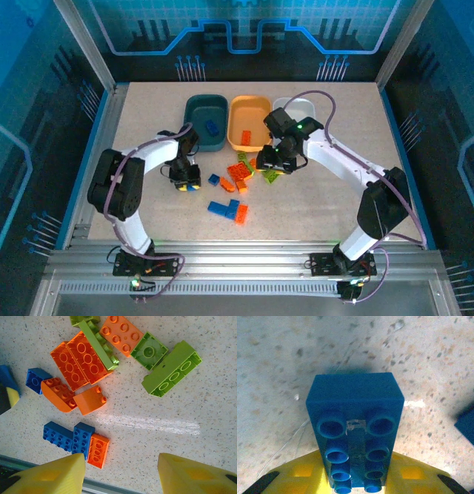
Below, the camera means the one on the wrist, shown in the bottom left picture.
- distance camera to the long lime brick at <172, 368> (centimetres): 15.1
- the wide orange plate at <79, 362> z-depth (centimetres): 19.7
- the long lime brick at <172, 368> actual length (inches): 2.5
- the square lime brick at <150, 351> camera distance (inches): 6.5
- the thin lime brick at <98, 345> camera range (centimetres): 17.1
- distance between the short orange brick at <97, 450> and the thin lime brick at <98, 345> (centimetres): 17.4
